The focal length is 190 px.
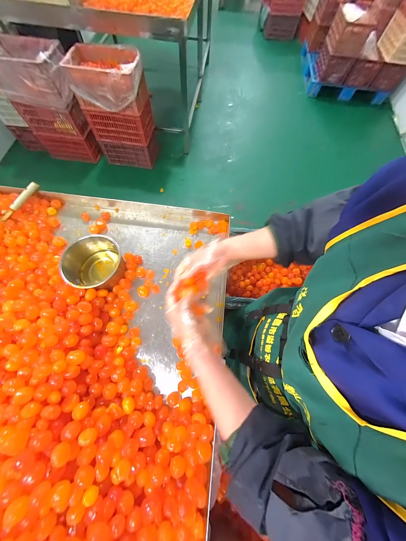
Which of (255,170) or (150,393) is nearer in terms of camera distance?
(150,393)

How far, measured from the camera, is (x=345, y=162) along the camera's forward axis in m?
1.979

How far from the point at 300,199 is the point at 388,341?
2281 mm

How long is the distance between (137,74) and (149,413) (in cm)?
187.1

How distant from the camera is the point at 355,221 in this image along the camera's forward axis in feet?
0.808

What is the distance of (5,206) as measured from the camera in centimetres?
57.8

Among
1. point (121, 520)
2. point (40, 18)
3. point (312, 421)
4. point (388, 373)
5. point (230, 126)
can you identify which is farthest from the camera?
point (230, 126)

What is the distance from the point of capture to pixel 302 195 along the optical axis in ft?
6.753

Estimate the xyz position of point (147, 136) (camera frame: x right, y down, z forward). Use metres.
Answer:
(-0.484, -1.169, 1.641)

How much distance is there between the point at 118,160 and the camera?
176.7 cm

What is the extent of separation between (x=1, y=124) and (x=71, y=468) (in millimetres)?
2498

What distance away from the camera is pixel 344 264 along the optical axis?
23.6cm

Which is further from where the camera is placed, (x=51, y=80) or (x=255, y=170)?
(x=255, y=170)

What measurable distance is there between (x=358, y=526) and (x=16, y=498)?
18.22 inches

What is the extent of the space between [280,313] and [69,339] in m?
0.467

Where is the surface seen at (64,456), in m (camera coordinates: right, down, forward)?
(-0.240, 0.321, 0.324)

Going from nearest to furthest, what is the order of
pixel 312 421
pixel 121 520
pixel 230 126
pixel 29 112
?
pixel 312 421, pixel 121 520, pixel 29 112, pixel 230 126

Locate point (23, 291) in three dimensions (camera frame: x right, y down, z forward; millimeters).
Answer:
(-452, 53, 472)

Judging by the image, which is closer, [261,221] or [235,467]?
[235,467]

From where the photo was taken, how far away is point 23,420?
1.104ft

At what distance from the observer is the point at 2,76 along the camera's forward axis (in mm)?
1211

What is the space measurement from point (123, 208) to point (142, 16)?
1428 millimetres

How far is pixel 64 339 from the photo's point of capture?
0.413m
